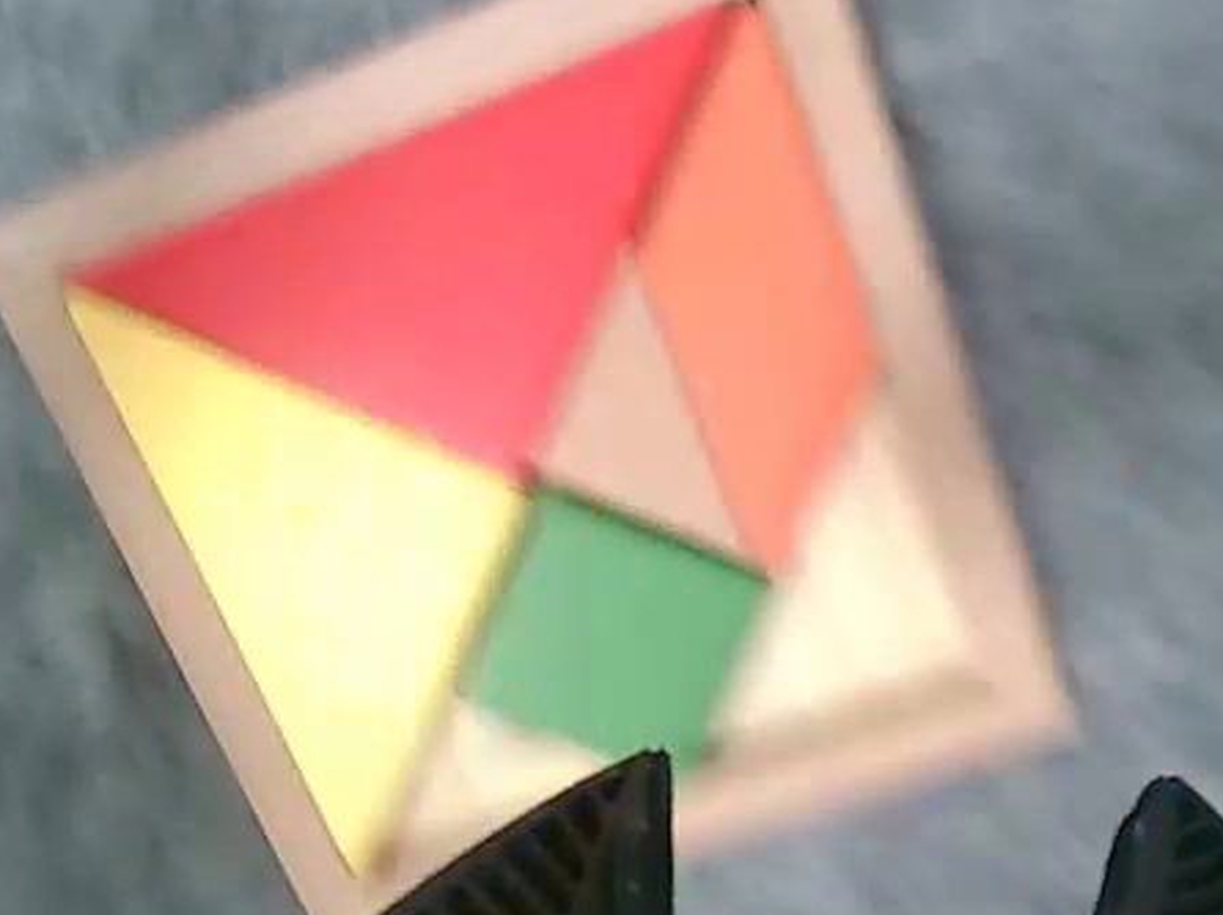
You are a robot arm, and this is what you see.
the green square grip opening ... 0.036 m
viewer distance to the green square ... 0.181 m
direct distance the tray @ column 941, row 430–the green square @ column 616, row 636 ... 0.055 m
